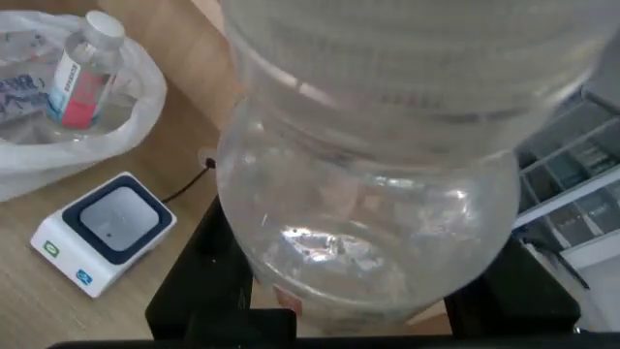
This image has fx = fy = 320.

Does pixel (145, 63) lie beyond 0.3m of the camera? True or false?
True.

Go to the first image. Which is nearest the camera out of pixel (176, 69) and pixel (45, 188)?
Pixel (45, 188).

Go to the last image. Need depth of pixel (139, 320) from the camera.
0.359m.

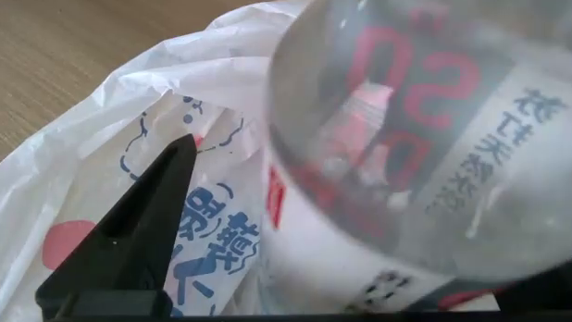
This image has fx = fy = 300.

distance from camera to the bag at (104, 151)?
0.138m.

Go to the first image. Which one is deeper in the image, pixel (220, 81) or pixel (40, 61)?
Pixel (220, 81).

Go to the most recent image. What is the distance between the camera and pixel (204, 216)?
0.165m.

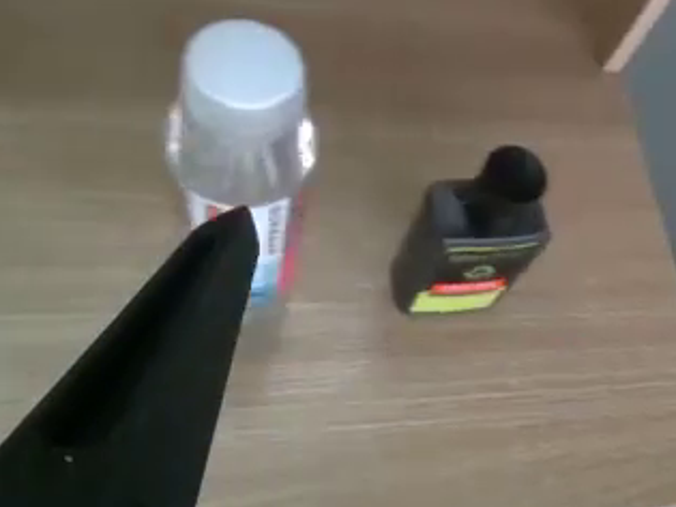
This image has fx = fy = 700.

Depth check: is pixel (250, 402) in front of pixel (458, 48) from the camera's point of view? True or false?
True.

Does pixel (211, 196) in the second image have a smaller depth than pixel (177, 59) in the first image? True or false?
True.

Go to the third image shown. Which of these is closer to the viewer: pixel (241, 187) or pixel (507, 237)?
Pixel (241, 187).

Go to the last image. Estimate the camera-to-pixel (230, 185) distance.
0.225m.

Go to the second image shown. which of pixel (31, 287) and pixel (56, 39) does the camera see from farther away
Pixel (56, 39).

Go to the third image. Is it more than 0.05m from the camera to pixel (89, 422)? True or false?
True.

